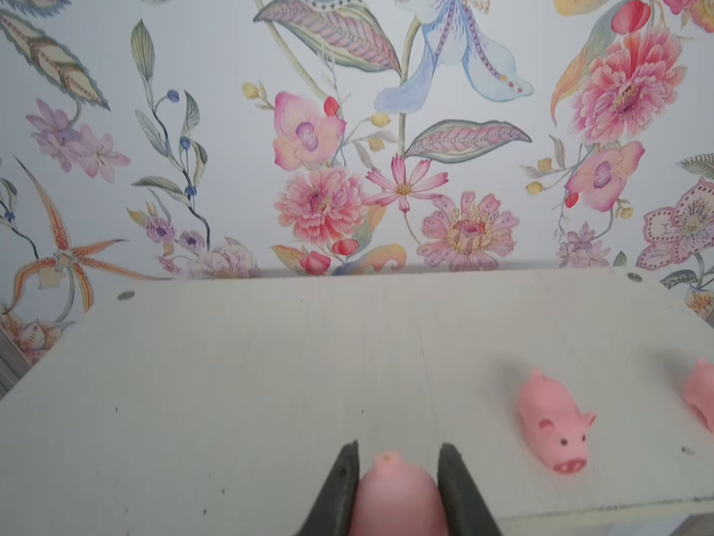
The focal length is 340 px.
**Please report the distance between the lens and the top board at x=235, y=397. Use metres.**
0.222 metres.

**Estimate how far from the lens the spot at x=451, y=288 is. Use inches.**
11.7 inches.

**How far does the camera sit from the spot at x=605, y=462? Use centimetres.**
16.7 centimetres.

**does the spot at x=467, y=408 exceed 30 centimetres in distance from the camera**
Nope.

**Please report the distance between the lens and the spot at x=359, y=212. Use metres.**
0.475 metres.

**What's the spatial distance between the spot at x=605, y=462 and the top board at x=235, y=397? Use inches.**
8.6 inches.

